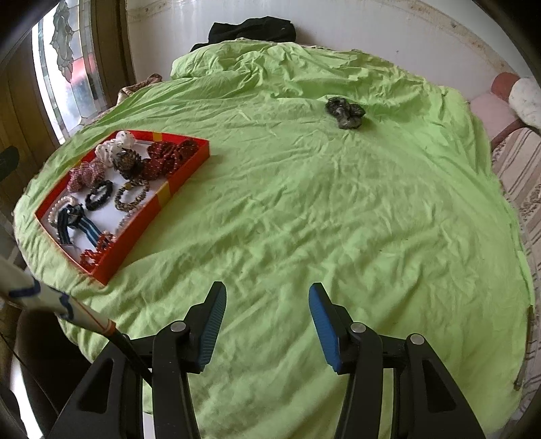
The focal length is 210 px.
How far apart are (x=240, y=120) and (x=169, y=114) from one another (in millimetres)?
199

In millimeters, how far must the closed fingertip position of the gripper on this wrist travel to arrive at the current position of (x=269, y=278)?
70

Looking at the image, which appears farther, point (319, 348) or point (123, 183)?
point (123, 183)

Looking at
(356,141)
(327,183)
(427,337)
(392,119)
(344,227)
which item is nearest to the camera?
(427,337)

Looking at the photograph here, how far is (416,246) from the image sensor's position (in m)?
0.230

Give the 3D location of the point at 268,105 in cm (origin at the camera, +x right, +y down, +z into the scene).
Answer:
(0.4, -32.1, 45.3)

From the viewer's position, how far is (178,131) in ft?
1.225

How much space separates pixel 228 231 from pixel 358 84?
0.531 m

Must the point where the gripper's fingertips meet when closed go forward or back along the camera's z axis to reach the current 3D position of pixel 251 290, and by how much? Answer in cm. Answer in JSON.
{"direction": "forward", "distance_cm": 6.1}

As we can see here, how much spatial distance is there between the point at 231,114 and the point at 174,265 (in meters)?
0.387

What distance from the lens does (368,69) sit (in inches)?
15.44

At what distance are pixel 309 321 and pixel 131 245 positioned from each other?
0.211 metres

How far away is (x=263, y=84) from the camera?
1.619 feet

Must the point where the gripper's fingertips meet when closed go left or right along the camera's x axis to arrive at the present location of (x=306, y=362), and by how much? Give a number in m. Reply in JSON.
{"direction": "right", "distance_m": 0.033}

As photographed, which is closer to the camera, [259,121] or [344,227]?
[344,227]

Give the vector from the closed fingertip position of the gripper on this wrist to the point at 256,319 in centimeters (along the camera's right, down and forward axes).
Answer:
(-1.1, 4.1, 4.4)

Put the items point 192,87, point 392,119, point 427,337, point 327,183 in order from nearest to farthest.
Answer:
1. point 427,337
2. point 327,183
3. point 392,119
4. point 192,87

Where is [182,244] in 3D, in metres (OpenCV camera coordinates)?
(-0.092, 0.013, 0.214)

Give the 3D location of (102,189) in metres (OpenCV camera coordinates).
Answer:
(-0.271, -0.072, 0.257)

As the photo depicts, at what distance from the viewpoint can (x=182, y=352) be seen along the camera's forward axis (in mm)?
64

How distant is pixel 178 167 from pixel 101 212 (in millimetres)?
136

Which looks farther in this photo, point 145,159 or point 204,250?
point 145,159

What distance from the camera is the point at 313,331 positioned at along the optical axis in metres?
0.166

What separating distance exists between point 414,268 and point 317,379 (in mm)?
173

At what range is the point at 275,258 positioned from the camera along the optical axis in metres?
0.214

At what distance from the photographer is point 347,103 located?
1.262 feet

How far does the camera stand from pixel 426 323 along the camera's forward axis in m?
0.163
